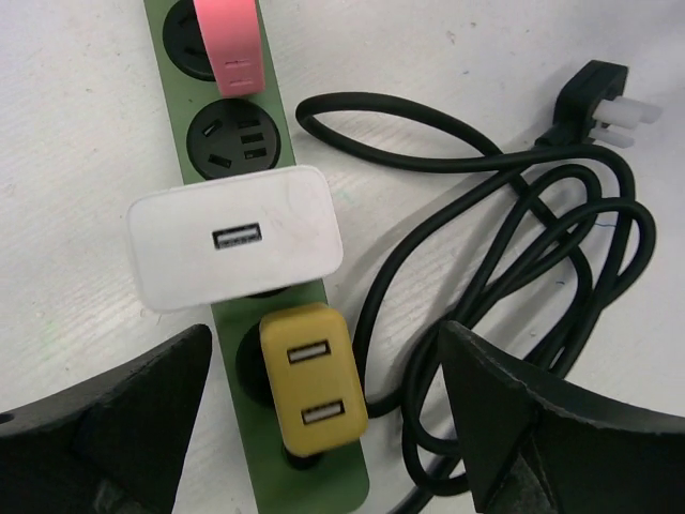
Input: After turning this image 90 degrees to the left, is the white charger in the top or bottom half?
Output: bottom
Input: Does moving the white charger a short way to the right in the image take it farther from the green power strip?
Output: no
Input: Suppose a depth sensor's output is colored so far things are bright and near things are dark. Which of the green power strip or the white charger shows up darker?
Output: the white charger
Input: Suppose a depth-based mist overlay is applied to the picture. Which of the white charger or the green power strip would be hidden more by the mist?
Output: the green power strip
